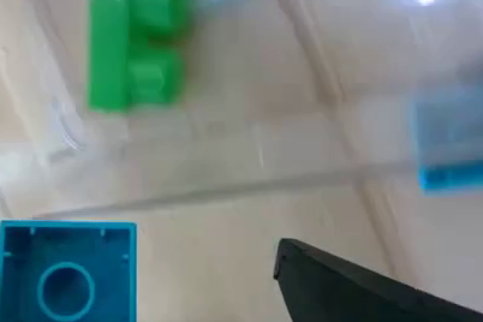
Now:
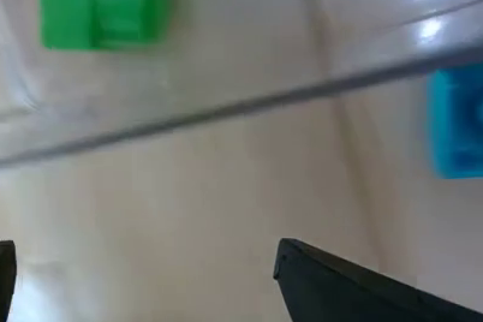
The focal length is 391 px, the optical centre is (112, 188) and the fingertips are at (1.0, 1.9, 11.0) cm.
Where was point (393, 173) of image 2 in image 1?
[387, 186]
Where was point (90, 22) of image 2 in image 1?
[125, 90]
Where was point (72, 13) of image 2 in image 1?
[112, 82]
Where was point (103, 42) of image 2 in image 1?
[135, 105]
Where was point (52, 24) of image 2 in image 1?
[96, 89]
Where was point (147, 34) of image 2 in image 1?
[167, 97]
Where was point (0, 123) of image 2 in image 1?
[53, 163]
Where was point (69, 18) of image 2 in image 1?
[109, 85]
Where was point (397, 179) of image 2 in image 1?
[391, 191]
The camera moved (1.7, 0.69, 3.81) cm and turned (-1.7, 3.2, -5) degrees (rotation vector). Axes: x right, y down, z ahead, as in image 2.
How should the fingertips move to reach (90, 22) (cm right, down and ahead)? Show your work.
Same point in image 1: (125, 90)
Lens distortion: small
Corrected for the turn = (125, 90) rotated by (1.7, -3.2, 5) degrees = (112, 78)
Shift in y = 78 - 22 = 56 px
Pixels from centre = 78 - 188 = -110 px
Depth = (focal length * move down - pixels from centre * move ahead) / shift = (391 * 0.69 - (-110) * 3.81) / 56 = (269.79 - (-419.1)) / 56 = 688.89 / 56 = 12.3 cm
Right of the camera = (x - centre x) * depth / focal length = (90 - 112) * 12.3 / 391 = -0.7 cm
Down from the camera = (y - centre y) * depth / focal length = (22 - 188) * 12.3 / 391 = -5.2 cm
Offset = (right, down, depth) - fingertips = (-0.7, -5.2, 12.3) - (1.0, 1.9, 11.0) = (-1.7, -7.1, 1.3) cm
If I closed now, would that point be between the fingertips? no
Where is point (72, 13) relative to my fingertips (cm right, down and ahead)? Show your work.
Same point in image 1: (112, 82)
Lens distortion: small
Corrected for the turn = (112, 82) rotated by (1.7, -3.2, 5) degrees = (100, 69)
Shift in y = 69 - 13 = 56 px
Pixels from centre = 69 - 188 = -119 px
Depth = (focal length * move down - pixels from centre * move ahead) / shift = (391 * 0.69 - (-119) * 3.81) / 56 = (269.79 - (-453.39)) / 56 = 723.18 / 56 = 12.9 cm
Right of the camera = (x - centre x) * depth / focal length = (72 - 112) * 12.9 / 391 = -1.3 cm
Down from the camera = (y - centre y) * depth / focal length = (13 - 188) * 12.9 / 391 = -5.8 cm
Offset = (right, down, depth) - fingertips = (-1.3, -5.8, 12.9) - (1.0, 1.9, 11.0) = (-2.3, -7.7, 1.9) cm
If I closed now, would that point be between the fingertips? no
